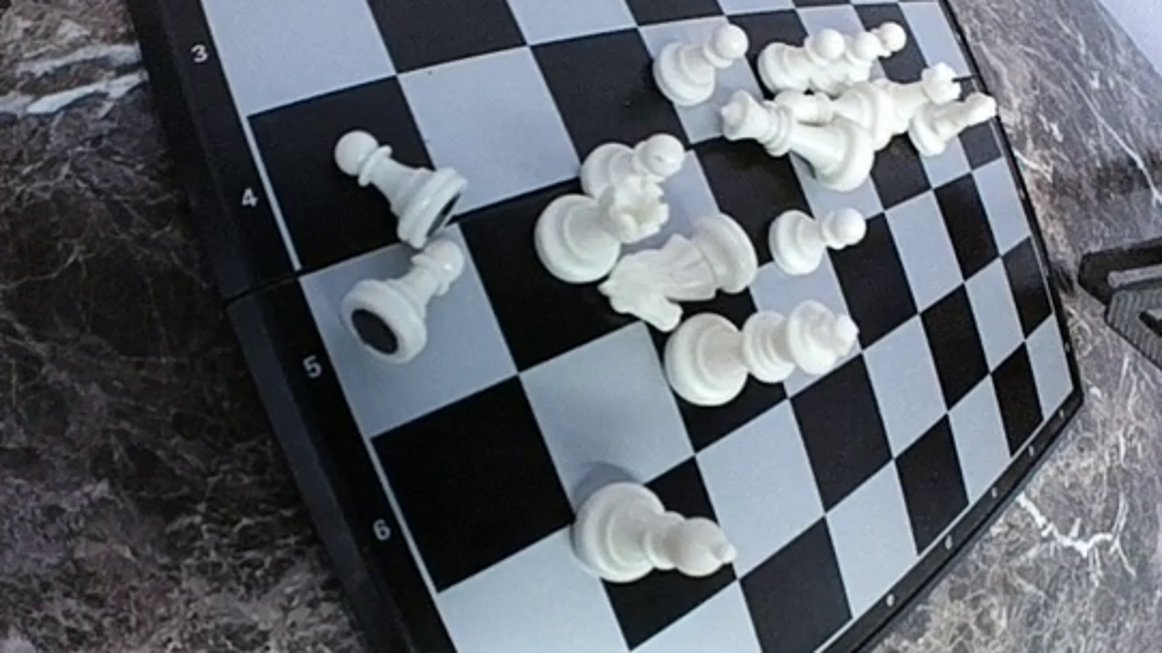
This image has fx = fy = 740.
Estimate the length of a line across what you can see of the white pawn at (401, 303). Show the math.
Physical size ≈ 2.5 cm
Edges: (362, 343), (458, 247)
Size in pixels = √((458 - 362)² + (343 - 247)²) = 136 px
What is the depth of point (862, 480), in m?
0.175
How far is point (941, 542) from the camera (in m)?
0.186
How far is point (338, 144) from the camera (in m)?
0.130
